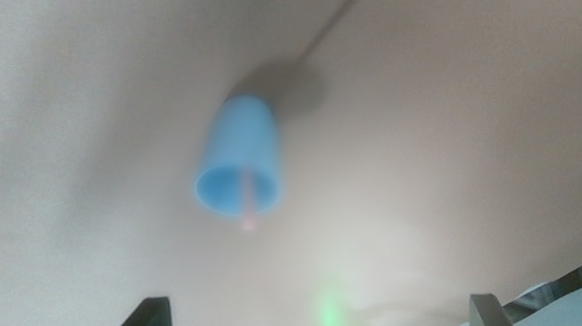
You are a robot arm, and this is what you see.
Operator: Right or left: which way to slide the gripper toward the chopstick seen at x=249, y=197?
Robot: left
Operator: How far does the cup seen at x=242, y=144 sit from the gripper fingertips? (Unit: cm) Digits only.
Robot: 30.0
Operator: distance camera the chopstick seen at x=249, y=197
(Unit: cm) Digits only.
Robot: 42.7
